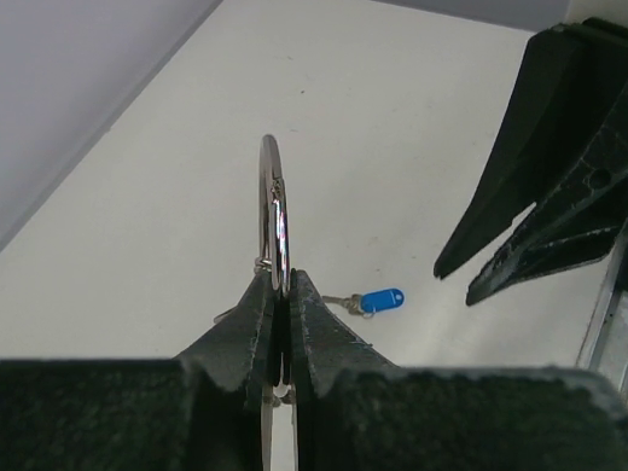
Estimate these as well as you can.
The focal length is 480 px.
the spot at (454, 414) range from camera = 1.3 inches
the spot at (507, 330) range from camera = 19.7 inches
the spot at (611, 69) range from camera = 8.0 inches
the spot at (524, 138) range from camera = 8.9 inches
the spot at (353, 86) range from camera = 27.3 inches
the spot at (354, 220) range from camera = 23.2 inches
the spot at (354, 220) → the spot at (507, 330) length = 8.2 inches
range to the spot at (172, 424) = 1.2 inches
